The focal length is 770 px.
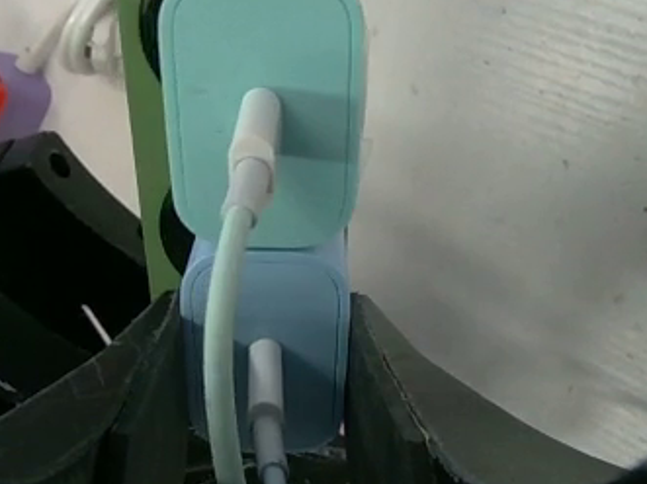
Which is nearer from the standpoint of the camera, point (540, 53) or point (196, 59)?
point (196, 59)

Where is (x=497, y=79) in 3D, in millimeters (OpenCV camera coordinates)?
(57, -54, 257)

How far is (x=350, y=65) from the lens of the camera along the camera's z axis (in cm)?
11.4

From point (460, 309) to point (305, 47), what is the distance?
16.4 cm

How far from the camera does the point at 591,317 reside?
233 mm

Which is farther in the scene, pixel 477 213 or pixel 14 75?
pixel 14 75

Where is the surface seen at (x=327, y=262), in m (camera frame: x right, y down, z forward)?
(0.000, 0.003, 0.130)

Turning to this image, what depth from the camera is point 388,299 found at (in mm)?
280

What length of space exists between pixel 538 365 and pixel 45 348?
0.487 feet

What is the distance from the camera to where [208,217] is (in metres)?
0.13

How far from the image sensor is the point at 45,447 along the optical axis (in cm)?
7.5

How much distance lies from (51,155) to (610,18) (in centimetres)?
16.8

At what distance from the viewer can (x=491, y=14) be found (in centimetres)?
25.9

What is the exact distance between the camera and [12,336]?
6.47 inches

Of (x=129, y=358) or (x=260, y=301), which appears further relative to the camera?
(x=260, y=301)

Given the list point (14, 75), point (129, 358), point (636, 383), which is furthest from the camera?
point (14, 75)

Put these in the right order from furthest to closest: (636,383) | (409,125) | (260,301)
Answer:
(409,125) → (636,383) → (260,301)

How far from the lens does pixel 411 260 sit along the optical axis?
274 mm

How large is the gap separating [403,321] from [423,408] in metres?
0.19

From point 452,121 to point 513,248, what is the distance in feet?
0.16

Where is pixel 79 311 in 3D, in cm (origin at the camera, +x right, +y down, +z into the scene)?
(-6.9, 2.0, 21.4)

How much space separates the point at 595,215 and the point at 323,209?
0.13 metres

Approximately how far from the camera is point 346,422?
5.67 inches
